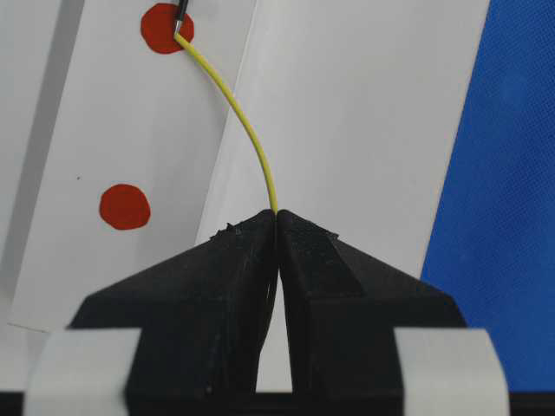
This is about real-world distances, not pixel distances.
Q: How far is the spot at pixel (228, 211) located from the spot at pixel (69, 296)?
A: 6.3cm
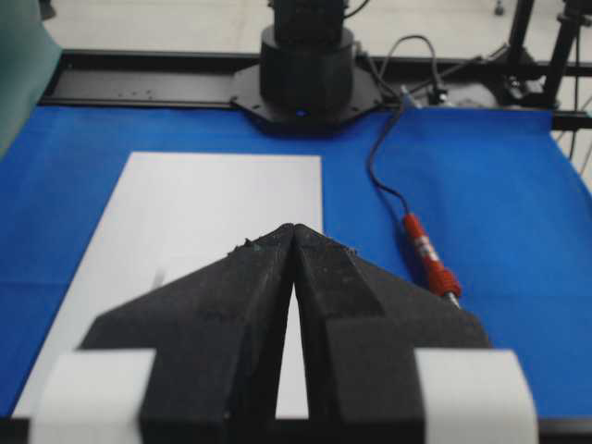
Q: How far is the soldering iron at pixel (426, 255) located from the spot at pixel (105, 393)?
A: 45.0cm
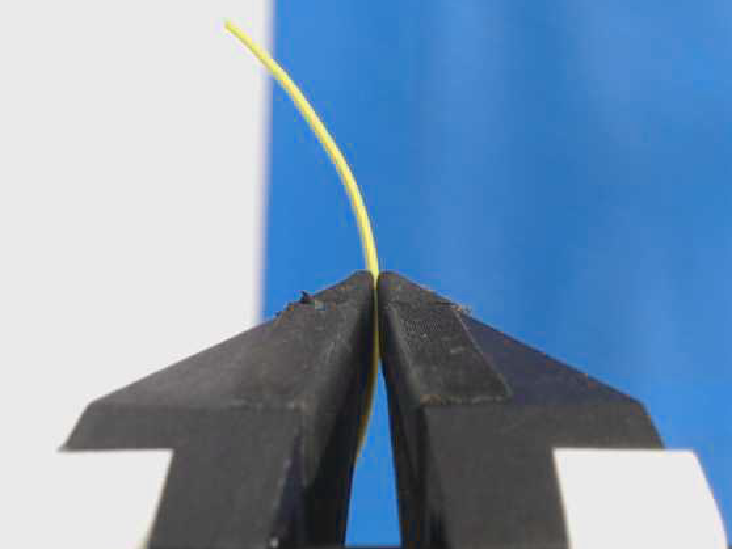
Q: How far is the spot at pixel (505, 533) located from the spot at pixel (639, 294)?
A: 24.3cm
